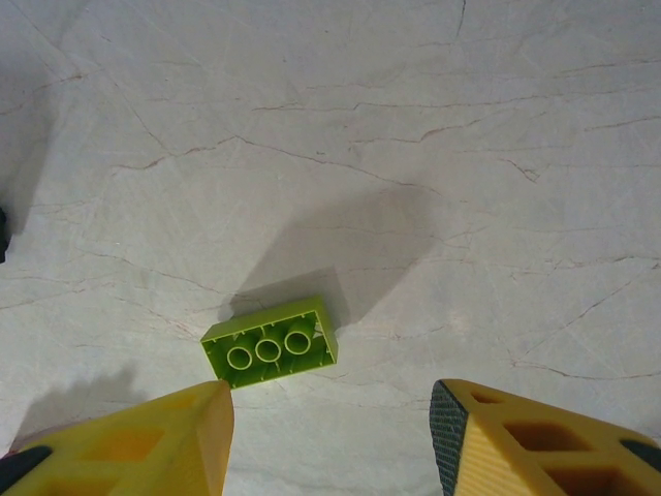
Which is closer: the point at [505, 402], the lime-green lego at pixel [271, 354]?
point at [505, 402]
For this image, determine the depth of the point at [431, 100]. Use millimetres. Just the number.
189
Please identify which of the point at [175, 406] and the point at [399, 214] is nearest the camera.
point at [175, 406]
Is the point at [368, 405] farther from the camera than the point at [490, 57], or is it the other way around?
point at [368, 405]
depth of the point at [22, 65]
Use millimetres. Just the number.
200
